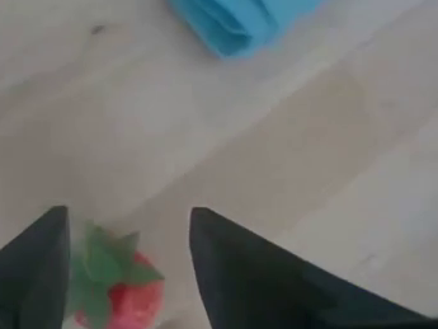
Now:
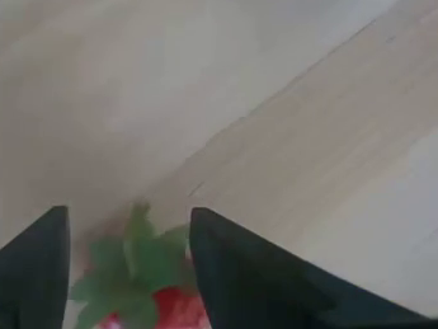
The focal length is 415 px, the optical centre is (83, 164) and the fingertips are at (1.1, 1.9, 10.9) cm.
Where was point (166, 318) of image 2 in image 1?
[119, 304]
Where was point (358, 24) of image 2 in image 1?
[282, 98]
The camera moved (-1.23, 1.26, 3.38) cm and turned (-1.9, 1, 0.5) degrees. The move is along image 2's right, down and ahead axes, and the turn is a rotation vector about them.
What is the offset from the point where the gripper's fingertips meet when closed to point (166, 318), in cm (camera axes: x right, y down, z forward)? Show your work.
Same point in image 1: (119, 304)
Lens distortion: small
Without the rotation = (119, 304) rotated by (1.9, -1, -0.5) degrees = (113, 288)
Shift in x = 113 - 166 = -53 px
Pixels from centre = 113 - 83 = 30 px
Depth = (focal length * move right - pixels from centre * move ahead) / shift = (415 * (-1.23) - 30 * 3.38) / (-53) = (-510.45 - 101.4) / (-53) = -611.85 / (-53) = 11.5 cm
Right of the camera = (x - centre x) * depth / focal length = (166 - 83) * 11.5 / 415 = 2.3 cm
Down from the camera = (y - centre y) * depth / focal length = (318 - 164) * 11.5 / 415 = 4.3 cm
Offset = (right, down, depth) - fingertips = (2.3, 4.3, 11.5) - (1.1, 1.9, 10.9) = (1.2, 2.4, 0.6) cm
Between the fingers? no
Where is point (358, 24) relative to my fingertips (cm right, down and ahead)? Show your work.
Same point in image 1: (282, 98)
Lens distortion: small
Without the rotation = (282, 98) rotated by (1.9, -1, -0.5) degrees = (274, 83)
Shift in x = 274 - 358 = -84 px
Pixels from centre = 274 - 83 = 191 px
Depth = (focal length * move right - pixels from centre * move ahead) / shift = (415 * (-1.23) - 191 * 3.38) / (-84) = (-510.45 - 645.58) / (-84) = -1156.03 / (-84) = 13.8 cm
Right of the camera ~ 9.3 cm
Down from the camera ~ -4.7 cm
Offset = (right, down, depth) - fingertips = (9.3, -4.7, 13.8) - (1.1, 1.9, 10.9) = (8.2, -6.6, 2.9) cm
Between the fingers? no
